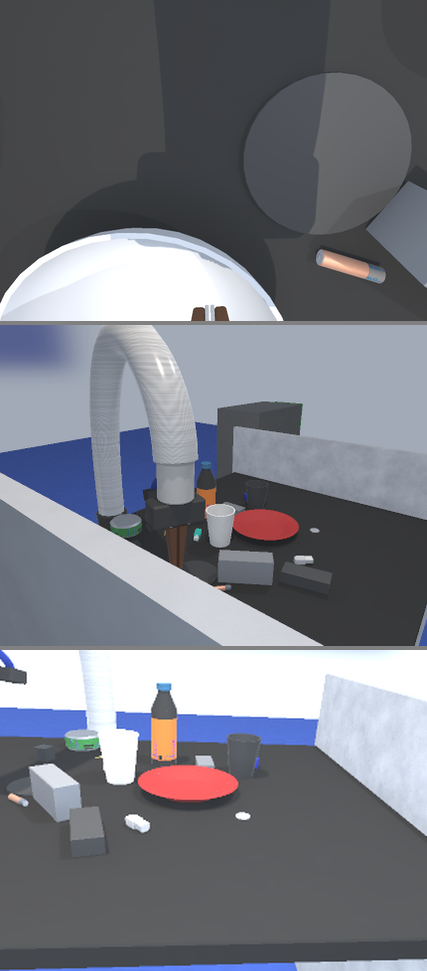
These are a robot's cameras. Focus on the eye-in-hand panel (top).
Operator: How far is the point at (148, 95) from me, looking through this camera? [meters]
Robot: 0.171 meters
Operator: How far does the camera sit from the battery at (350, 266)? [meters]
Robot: 0.188 meters
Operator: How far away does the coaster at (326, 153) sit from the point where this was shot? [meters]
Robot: 0.175 meters
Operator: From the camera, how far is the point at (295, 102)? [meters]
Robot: 0.167 meters
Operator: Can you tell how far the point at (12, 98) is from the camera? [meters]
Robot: 0.172 meters
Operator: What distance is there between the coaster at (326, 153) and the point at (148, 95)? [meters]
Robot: 0.112 meters
